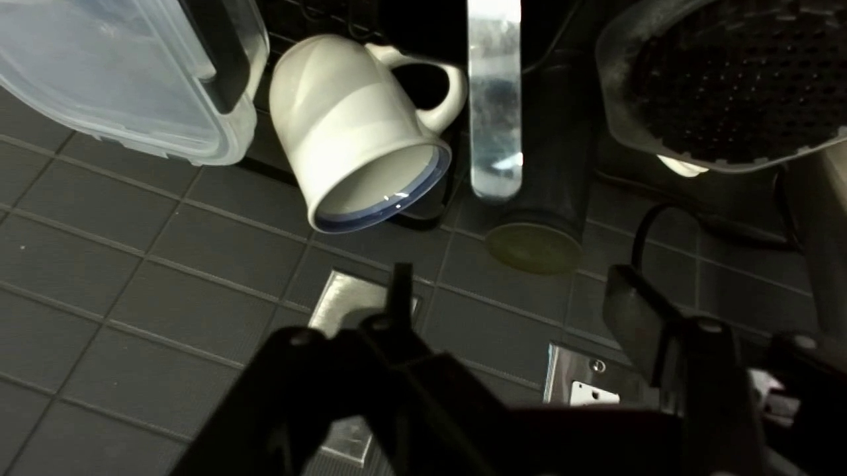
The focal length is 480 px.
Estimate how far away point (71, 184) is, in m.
0.35
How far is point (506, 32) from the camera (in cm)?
14.4
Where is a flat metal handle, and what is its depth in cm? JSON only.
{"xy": [497, 100], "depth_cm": 15.6}
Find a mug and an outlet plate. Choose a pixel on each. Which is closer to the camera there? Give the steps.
Mug: pixel (351, 112), depth ≈ 25.3 cm
Outlet plate: pixel (566, 367), depth ≈ 34.2 cm
Compare the depths: 25.3 < 34.2
Answer: mug
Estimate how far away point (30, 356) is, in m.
0.30
